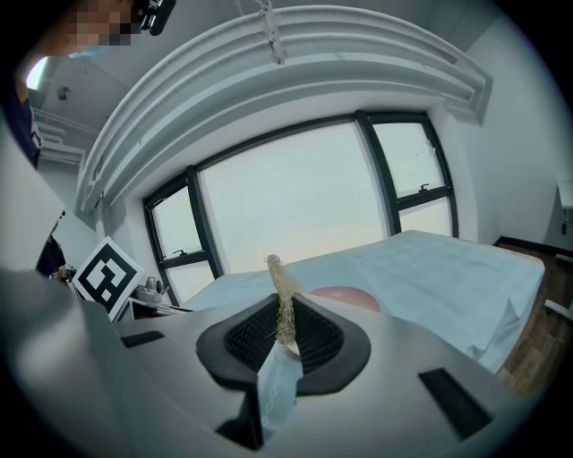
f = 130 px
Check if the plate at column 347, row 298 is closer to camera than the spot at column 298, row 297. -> nope
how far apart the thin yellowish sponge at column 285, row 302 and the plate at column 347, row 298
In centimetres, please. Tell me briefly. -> Estimated: 34.1 cm.
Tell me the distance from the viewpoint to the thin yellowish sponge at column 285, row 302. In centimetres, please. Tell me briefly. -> Roughly 9.8 cm.
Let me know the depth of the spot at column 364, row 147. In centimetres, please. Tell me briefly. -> Its depth is about 100.3 cm.
